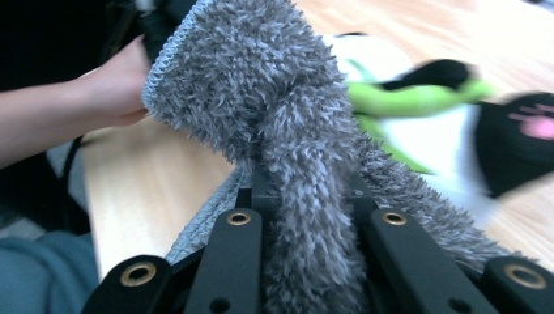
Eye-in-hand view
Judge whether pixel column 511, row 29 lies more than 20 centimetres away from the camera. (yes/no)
Yes.
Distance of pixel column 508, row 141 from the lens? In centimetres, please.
Maybe 14.9 centimetres.
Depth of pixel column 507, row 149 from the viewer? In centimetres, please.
Estimated at 14.9 centimetres.
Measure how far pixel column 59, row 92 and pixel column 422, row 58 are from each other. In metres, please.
Roughly 0.397 metres in a straight line.
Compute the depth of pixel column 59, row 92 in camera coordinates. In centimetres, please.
It's 26.4 centimetres away.
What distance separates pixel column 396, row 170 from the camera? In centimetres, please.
It's about 10.0 centimetres away.
